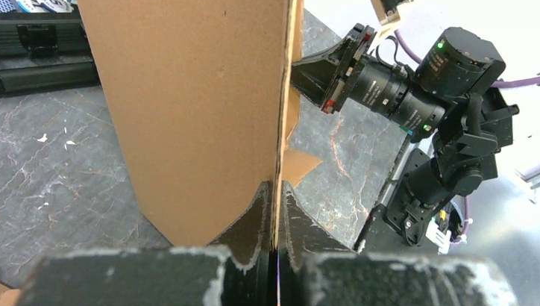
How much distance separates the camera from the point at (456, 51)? 0.30 m
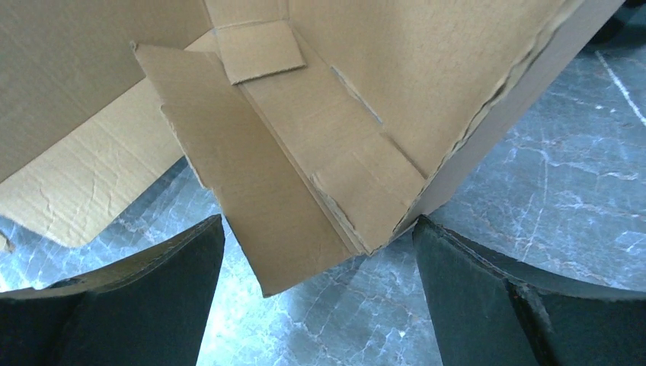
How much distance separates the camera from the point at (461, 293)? 0.10 m
